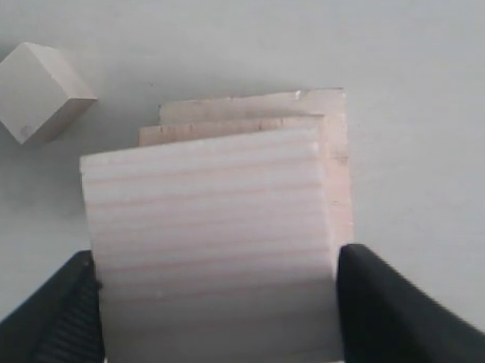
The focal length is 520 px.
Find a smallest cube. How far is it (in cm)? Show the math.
Position in the image: (35, 92)
Endpoints: (5, 58), (65, 127)
Apparent size = sqrt((65 - 5)^2 + (127 - 58)^2) = 91 px
Physical size ≈ 5.1 cm
Distance from the camera = focal length * physical size / apparent size = 520 * 5.1 / 91 = 29.1 cm
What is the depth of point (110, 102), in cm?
31.4
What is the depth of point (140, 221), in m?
0.111
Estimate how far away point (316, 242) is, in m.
0.107
